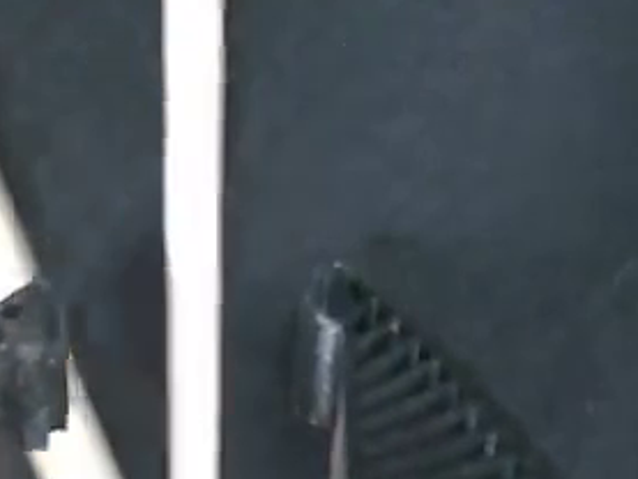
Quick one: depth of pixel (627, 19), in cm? 14.3 cm
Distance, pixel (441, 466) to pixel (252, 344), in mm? 50 mm
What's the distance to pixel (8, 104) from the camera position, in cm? 12.7 cm
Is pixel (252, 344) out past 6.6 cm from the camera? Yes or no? Yes
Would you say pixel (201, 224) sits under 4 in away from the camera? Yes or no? No
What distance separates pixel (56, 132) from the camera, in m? 0.130 m
